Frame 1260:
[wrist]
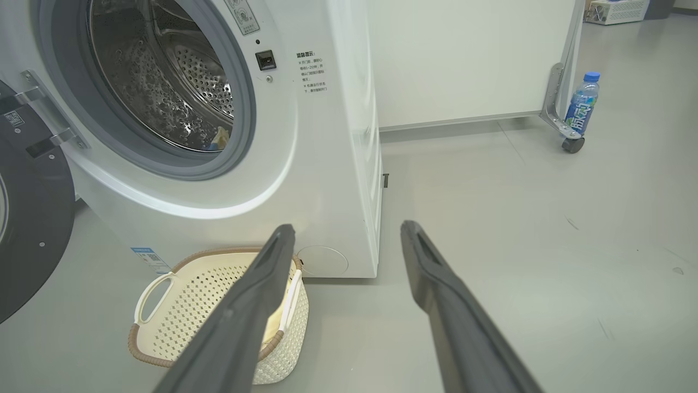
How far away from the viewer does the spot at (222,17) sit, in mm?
318
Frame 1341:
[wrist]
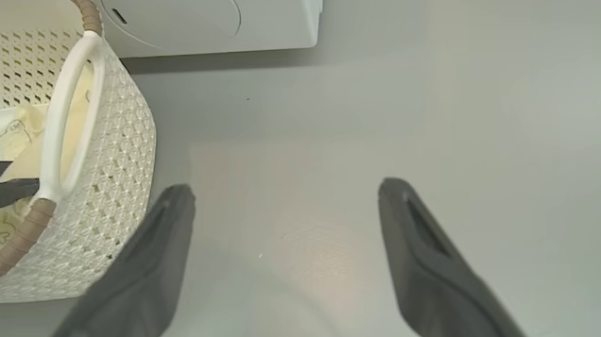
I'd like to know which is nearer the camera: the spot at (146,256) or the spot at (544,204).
spot at (146,256)
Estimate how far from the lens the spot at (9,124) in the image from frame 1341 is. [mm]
445
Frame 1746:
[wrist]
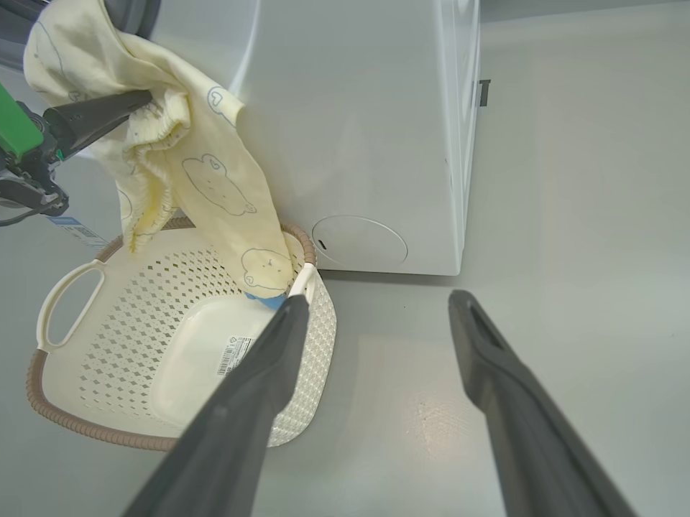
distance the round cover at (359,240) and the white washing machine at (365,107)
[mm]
169
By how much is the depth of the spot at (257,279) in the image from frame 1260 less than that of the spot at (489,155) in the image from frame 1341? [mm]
284
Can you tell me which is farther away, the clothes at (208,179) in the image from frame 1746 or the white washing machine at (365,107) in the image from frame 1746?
clothes
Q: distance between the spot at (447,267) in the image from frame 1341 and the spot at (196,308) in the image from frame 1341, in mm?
309
